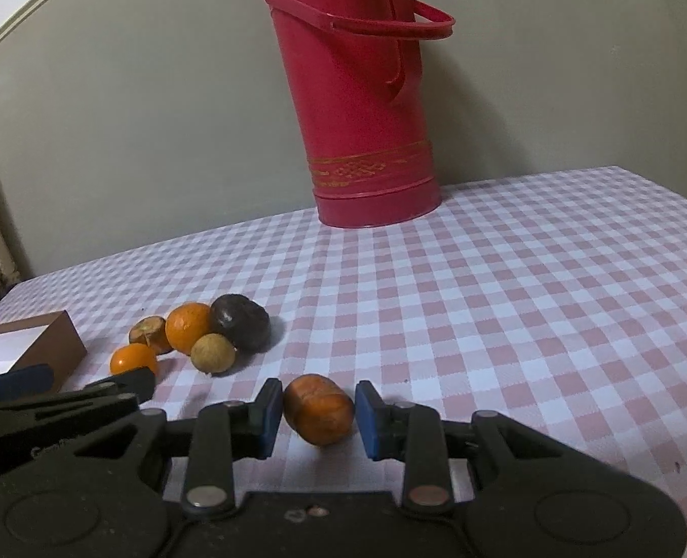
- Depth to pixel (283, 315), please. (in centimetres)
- ~27.1 cm
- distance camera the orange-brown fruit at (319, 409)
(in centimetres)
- ~12.8 cm
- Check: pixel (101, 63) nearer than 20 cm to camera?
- No
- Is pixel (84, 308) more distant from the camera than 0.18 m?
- Yes
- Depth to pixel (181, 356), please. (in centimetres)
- ~24.5 cm
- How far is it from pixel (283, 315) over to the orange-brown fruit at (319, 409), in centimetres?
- ~14.8 cm
